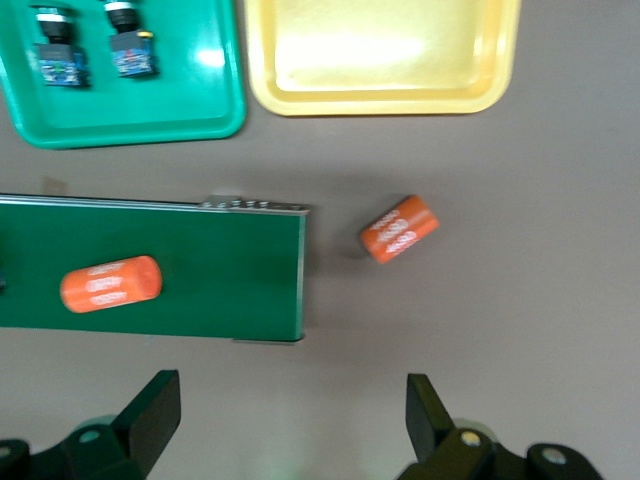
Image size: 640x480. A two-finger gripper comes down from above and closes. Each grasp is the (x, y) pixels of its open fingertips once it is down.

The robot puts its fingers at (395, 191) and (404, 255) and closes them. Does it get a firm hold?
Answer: Yes

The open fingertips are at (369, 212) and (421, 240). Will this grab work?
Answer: Yes

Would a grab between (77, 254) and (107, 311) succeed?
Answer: Yes

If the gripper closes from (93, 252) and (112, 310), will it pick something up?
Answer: Yes

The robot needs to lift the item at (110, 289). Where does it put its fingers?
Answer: [[108, 247], [123, 309]]

